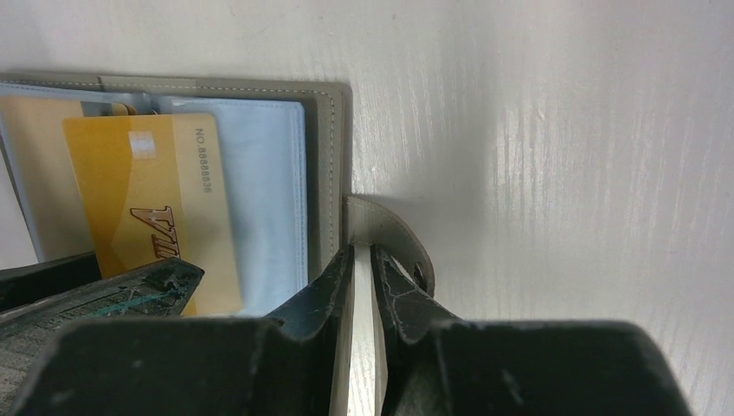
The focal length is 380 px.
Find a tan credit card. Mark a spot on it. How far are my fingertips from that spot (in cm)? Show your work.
Where the fingertips would meet: pixel (361, 251), depth ≈ 15.0 cm
Tan credit card: pixel (146, 160), depth ≈ 14.2 cm
Ahead = object depth − fingertip depth = 14.2 − 15.0 = -0.8 cm
Right of the fingertips ≈ -8.2 cm
Down from the fingertips ≈ -3.5 cm
Distance = √(ahead² + right² + down²) = √((-0.8)² + (-8.2)² + (-3.5)²) = 9.0 cm
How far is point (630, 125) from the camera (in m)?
0.117
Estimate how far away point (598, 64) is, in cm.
11.4
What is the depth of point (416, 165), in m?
0.137
